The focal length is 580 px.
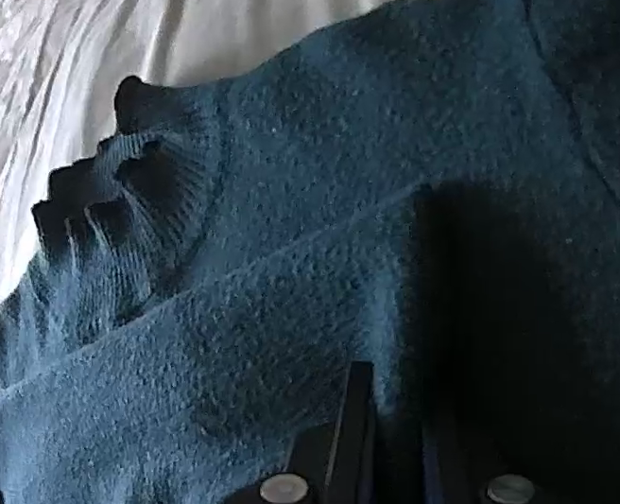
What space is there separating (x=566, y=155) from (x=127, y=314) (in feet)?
0.566

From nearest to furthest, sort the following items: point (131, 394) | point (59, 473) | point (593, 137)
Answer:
1. point (593, 137)
2. point (131, 394)
3. point (59, 473)

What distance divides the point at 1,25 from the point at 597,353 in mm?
955

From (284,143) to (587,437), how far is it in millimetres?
114

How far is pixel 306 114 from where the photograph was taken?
16.1cm

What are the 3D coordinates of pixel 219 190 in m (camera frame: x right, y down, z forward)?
(-0.030, -0.020, 0.191)

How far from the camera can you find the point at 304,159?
16.1cm

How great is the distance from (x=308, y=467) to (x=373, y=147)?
0.082 meters

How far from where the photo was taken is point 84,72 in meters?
0.367

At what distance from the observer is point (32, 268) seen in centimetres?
30.1

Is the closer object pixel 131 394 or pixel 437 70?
pixel 437 70

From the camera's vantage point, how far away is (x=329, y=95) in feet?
0.510

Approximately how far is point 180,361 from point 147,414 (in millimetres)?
29

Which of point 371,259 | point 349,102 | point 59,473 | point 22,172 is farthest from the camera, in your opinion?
point 22,172

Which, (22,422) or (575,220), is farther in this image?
(22,422)

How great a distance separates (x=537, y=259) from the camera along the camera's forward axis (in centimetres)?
10.8

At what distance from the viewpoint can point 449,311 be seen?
115mm

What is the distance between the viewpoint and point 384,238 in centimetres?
12.2

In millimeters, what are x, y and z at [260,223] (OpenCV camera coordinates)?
(-15, -8, 175)

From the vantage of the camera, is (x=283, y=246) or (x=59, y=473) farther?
(x=59, y=473)

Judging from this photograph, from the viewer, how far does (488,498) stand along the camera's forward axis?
7.4cm

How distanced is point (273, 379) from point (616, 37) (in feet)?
0.366

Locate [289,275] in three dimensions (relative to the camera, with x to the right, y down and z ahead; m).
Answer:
(-0.005, 0.006, 0.142)
